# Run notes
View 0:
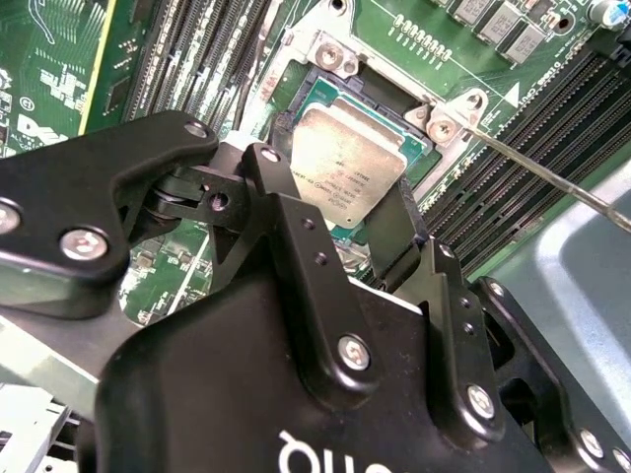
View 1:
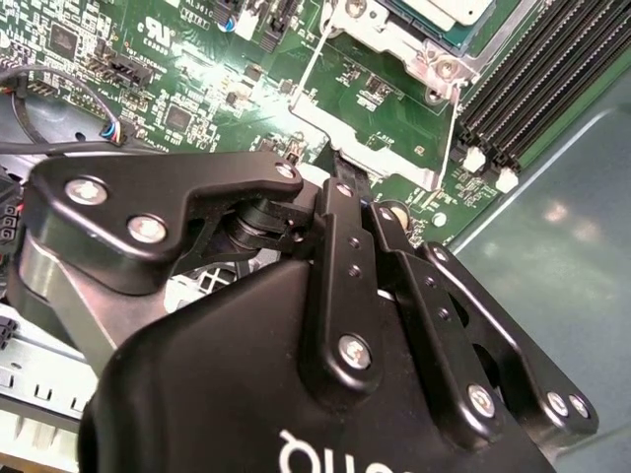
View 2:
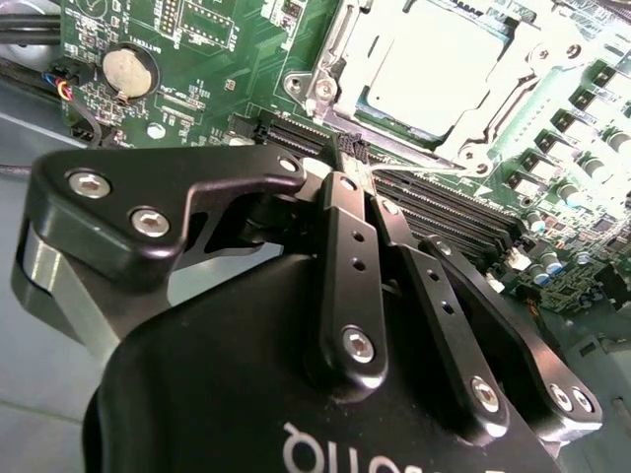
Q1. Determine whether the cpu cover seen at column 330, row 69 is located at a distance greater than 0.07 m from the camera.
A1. Yes.

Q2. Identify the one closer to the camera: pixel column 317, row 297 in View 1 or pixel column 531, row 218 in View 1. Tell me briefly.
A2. Going with pixel column 317, row 297 in View 1.

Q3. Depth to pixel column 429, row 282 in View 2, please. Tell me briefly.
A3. Somewhere near 0.099 m.

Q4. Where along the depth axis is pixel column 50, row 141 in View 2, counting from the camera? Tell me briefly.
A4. Roughly 0.175 m from the viewpoint.

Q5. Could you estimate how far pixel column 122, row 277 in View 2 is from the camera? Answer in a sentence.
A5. I'd estimate 0.072 m.

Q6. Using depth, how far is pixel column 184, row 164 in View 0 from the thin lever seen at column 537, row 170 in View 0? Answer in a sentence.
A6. It comes to 0.093 m.

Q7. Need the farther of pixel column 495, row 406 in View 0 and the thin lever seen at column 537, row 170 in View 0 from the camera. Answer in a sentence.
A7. The thin lever seen at column 537, row 170 in View 0 lies farther out.

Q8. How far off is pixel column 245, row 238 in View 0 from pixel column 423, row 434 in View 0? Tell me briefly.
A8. approx 0.060 m

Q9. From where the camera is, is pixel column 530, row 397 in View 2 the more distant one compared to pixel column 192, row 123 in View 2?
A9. No.

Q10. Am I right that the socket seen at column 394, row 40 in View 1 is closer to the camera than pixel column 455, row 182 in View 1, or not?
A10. Yes.

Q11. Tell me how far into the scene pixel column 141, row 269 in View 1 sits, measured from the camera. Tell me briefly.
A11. Looks like 0.069 m.

